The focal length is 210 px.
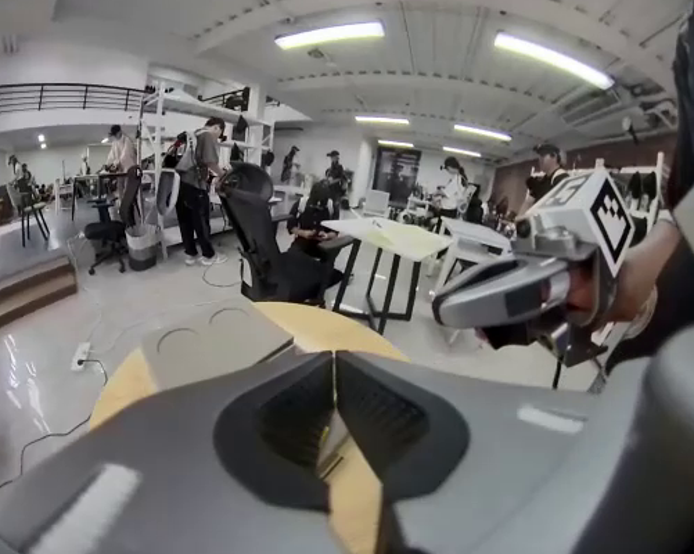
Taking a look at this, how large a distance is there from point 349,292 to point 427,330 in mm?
791

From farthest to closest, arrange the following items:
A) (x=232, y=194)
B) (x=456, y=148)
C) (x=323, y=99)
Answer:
(x=456, y=148) → (x=323, y=99) → (x=232, y=194)

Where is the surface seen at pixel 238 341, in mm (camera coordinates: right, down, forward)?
(-195, 123, 350)

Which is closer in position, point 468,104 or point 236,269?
point 236,269

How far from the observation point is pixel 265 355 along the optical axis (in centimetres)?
34.0

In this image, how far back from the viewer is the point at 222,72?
6.693ft

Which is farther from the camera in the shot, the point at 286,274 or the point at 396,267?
the point at 396,267

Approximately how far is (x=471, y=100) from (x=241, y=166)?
4.260 metres

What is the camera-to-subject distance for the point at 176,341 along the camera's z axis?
0.304 meters

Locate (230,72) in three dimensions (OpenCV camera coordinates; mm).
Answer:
(-1810, -3253, 2104)

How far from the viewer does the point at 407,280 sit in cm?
258.4

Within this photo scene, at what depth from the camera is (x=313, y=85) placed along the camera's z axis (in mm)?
2852

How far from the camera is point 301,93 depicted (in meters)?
3.278

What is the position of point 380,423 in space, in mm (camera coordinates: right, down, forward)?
(15, 64, 83)

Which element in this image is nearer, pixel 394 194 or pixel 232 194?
pixel 232 194

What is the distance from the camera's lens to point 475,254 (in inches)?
72.34

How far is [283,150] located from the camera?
4.658 metres

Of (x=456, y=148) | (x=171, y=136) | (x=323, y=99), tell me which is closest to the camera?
(x=171, y=136)

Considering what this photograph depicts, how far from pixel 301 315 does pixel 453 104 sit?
15.698ft

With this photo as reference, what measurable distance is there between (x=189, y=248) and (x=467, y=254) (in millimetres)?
2940

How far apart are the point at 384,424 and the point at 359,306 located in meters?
1.832

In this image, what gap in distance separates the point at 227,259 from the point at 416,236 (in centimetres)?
211.0

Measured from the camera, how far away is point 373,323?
1.664 meters
